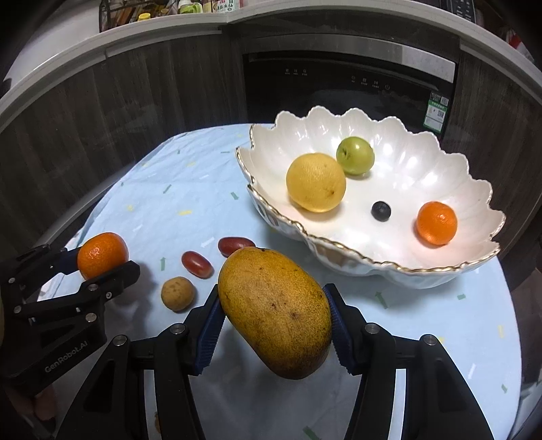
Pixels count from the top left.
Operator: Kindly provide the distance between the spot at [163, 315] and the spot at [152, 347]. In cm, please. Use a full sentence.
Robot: The actual distance between the spot at [163, 315] and the spot at [152, 347] is close to 8.8cm.
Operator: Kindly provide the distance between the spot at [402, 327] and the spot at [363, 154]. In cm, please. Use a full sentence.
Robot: The actual distance between the spot at [402, 327] and the spot at [363, 154] is close to 18.5cm.
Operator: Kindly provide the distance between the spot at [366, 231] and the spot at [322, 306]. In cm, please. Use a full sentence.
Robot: The actual distance between the spot at [366, 231] and the spot at [322, 306] is close to 11.6cm.
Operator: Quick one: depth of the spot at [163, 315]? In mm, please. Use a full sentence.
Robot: Along the camera's viewing axis, the spot at [163, 315] is 140mm out.
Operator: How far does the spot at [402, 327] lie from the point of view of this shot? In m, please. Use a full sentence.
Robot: Looking through the camera, the spot at [402, 327] is about 0.124m away.
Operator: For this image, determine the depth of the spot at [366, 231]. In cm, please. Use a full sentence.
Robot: The camera is separated from the spot at [366, 231] by 18.3cm.
